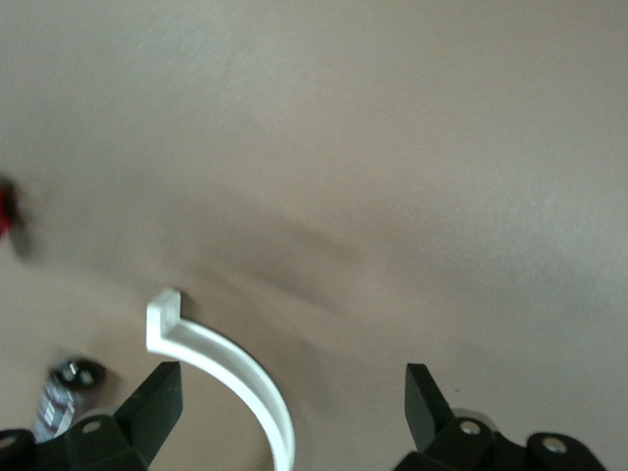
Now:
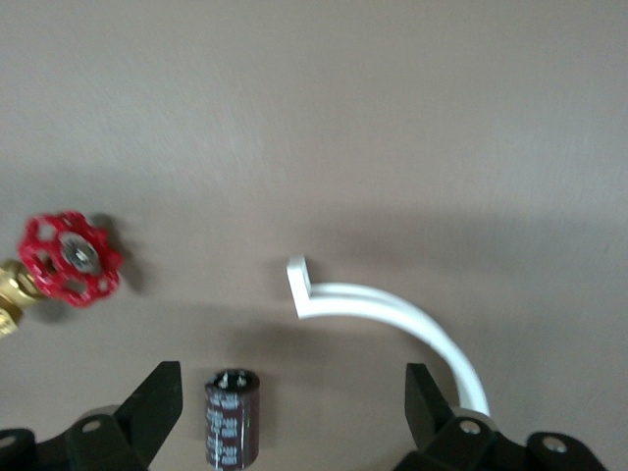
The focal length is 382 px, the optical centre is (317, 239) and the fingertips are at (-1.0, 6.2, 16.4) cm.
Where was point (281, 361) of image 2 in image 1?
[131, 368]
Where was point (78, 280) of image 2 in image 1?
out of view
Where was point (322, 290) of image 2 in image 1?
[185, 329]
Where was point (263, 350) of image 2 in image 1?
[119, 353]
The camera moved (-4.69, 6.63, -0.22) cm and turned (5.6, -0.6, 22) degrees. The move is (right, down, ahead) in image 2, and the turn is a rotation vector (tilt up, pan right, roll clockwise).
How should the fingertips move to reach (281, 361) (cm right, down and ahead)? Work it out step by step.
Same point in image 1: (131, 368)
Lens distortion: small
With the camera's turn undone = (131, 368) rotated by (-5.6, 0.6, -22) degrees = (199, 473)
Disparity in y = 473 - 361 = 112 px
Pixels from centre = 473 - 239 = 234 px
Depth = (focal length * move down - pixels from centre * move ahead) / disparity = (382 * 6.63 - 234 * (-0.22)) / 112 = (2532.66 - (-51.48)) / 112 = 2584.14 / 112 = 23.1 cm
Right of the camera = (x - centre x) * depth / focal length = (281 - 317) * 23.1 / 382 = -2.2 cm
Down from the camera = (y - centre y) * depth / focal length = (361 - 239) * 23.1 / 382 = 7.4 cm
From the fingertips = (right, down, depth) - fingertips = (-2.2, 7.4, 23.1) - (-1.0, 6.2, 16.4) = (-1.2, 1.2, 6.7) cm
Between the fingers? no
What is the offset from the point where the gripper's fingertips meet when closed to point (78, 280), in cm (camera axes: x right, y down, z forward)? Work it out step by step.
Same point in image 1: out of view, so can't triangulate
Estimated depth: about 18.1 cm
Right of the camera = (x - centre x) * depth / focal length = (78 - 317) * 18.1 / 382 = -11.3 cm
Down from the camera = (y - centre y) * depth / focal length = (280 - 239) * 18.1 / 382 = 1.9 cm
From the fingertips = (right, down, depth) - fingertips = (-11.3, 1.9, 18.1) - (-1.0, 6.2, 16.4) = (-10.3, -4.3, 1.7) cm
Between the fingers? no
